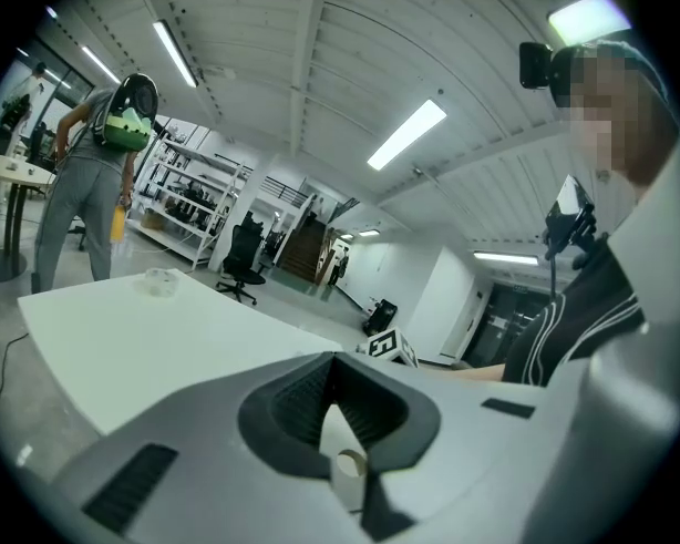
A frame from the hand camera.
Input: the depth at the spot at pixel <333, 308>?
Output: It's 3.26 m away.
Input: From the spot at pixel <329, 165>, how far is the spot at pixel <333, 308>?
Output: I'd say 2.73 m.
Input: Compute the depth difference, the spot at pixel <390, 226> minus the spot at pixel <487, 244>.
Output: Around 1.72 m, I think.
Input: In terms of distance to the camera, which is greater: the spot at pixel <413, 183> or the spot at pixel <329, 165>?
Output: The spot at pixel <329, 165>, I'd say.
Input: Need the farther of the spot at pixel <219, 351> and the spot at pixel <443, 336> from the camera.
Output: The spot at pixel <443, 336>, by depth.
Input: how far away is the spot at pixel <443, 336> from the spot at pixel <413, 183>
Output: Approximately 2.88 m.
